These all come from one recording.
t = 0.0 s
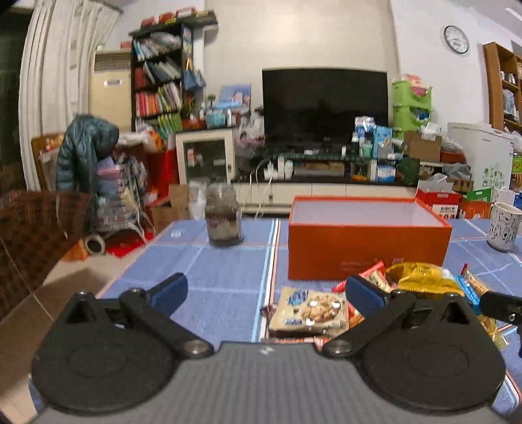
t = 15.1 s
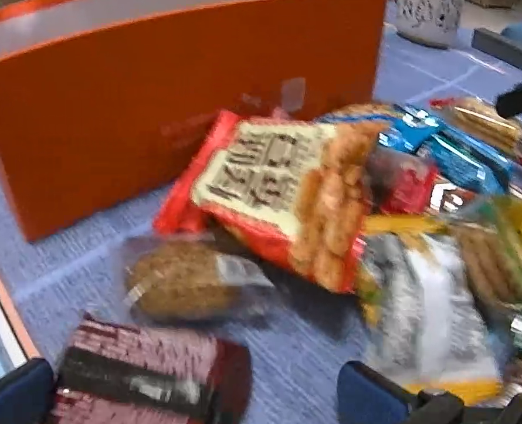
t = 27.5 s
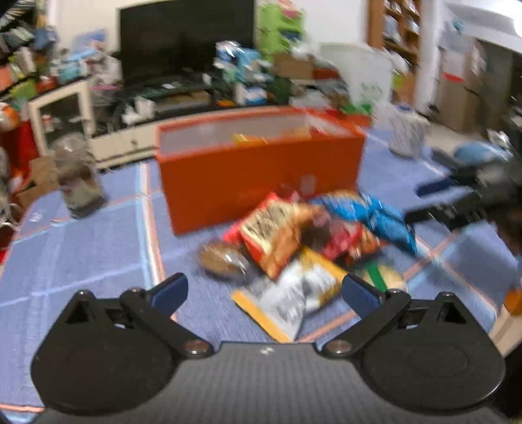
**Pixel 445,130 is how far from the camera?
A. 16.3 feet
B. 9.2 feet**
B

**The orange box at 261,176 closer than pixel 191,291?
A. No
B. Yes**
A

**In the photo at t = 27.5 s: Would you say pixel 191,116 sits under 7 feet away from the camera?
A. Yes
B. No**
A

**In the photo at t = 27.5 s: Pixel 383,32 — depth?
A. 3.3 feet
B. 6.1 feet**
B

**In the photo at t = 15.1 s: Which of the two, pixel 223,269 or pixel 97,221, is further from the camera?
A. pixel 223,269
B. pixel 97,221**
B

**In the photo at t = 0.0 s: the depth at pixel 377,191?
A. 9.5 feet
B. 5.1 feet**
B

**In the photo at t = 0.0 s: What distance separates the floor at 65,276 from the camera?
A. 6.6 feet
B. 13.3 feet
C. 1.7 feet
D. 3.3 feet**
D

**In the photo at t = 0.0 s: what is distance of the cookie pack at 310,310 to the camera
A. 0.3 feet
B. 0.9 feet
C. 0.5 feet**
B

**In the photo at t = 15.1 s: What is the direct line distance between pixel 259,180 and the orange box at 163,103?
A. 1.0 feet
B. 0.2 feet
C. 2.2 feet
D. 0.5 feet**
B

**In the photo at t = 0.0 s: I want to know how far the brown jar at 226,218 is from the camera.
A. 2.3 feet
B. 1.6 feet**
B

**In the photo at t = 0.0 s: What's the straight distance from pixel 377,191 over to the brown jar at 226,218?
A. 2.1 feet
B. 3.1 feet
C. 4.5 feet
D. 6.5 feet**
C

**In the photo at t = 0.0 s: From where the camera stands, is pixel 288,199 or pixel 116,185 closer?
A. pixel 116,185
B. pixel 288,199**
A

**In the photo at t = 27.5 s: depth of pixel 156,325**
0.2 feet

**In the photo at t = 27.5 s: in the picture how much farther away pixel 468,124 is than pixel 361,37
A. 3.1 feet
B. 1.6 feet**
A

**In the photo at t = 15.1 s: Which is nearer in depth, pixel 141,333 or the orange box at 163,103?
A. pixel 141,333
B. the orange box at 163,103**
A

